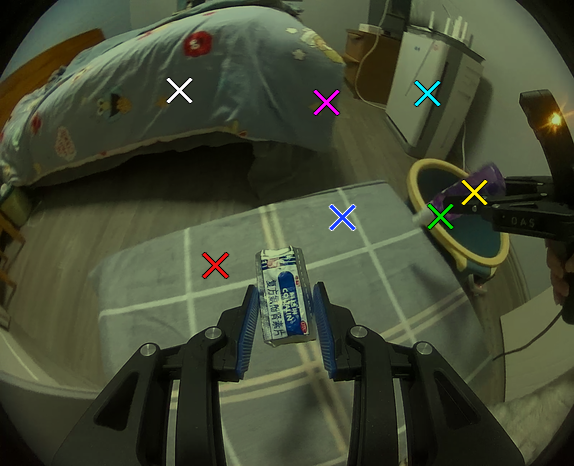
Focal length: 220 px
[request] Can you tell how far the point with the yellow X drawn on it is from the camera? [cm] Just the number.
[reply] 15.3
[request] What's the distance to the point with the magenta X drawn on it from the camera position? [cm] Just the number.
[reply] 44.1
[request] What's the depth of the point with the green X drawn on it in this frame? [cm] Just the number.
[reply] 19.1
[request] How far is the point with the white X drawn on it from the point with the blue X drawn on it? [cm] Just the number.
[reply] 49.0
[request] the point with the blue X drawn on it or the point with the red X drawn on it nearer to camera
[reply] point with the red X drawn on it
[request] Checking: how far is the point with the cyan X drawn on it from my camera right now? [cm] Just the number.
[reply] 60.1
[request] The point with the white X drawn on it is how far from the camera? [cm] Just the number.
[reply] 41.0
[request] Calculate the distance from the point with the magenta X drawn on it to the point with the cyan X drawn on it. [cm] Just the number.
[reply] 54.7
